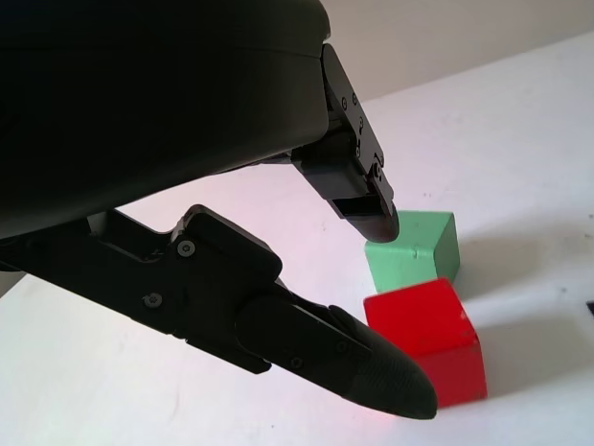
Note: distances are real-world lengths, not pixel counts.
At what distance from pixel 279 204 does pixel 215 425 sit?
0.245m

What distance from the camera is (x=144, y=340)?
314mm

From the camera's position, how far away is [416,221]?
24.0cm

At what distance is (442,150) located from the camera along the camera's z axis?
15.65 inches

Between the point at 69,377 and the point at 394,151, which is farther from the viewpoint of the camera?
the point at 394,151

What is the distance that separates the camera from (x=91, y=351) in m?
0.326

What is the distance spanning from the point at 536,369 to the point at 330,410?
109 mm

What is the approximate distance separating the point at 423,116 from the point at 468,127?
74mm

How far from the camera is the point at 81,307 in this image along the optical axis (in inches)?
15.36

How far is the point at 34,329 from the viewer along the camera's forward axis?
38.9 cm

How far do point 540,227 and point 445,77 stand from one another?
38.1cm

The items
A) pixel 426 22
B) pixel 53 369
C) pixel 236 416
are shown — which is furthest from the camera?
pixel 426 22

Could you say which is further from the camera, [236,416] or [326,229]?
[326,229]

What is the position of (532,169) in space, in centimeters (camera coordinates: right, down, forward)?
(20.0, -4.6, 31.7)

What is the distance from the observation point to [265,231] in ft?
1.266

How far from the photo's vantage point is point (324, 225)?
0.360 metres

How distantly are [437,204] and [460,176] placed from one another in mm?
47

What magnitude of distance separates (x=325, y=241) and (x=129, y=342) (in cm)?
18.9

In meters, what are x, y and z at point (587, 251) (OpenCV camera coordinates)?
(0.183, 0.018, 0.235)

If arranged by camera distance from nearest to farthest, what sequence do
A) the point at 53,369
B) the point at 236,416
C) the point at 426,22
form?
the point at 236,416
the point at 53,369
the point at 426,22

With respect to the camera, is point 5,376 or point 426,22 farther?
point 426,22

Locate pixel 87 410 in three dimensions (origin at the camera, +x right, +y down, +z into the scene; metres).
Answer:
(-0.152, 0.136, 0.272)

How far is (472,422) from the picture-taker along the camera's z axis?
0.593 feet
